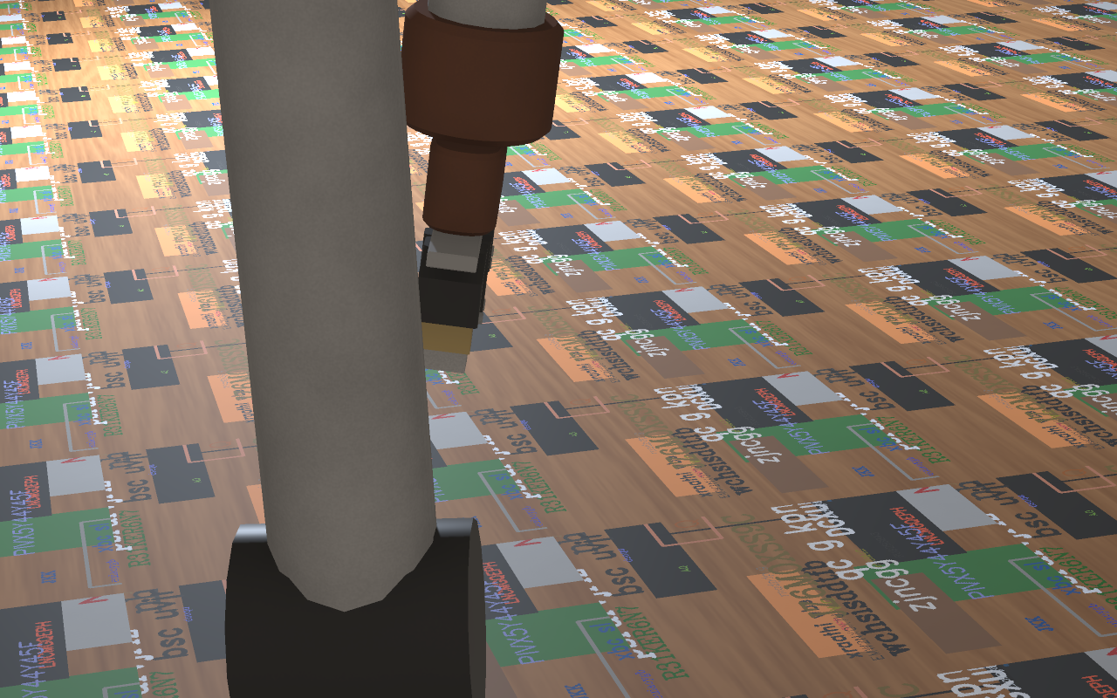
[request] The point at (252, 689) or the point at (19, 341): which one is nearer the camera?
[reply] the point at (252, 689)
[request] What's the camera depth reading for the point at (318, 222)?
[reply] 21.3 in
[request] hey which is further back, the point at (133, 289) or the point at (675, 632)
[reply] the point at (133, 289)
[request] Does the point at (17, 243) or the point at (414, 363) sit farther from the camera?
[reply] the point at (17, 243)
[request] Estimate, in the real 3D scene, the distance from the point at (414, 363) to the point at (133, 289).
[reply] 37.8 in
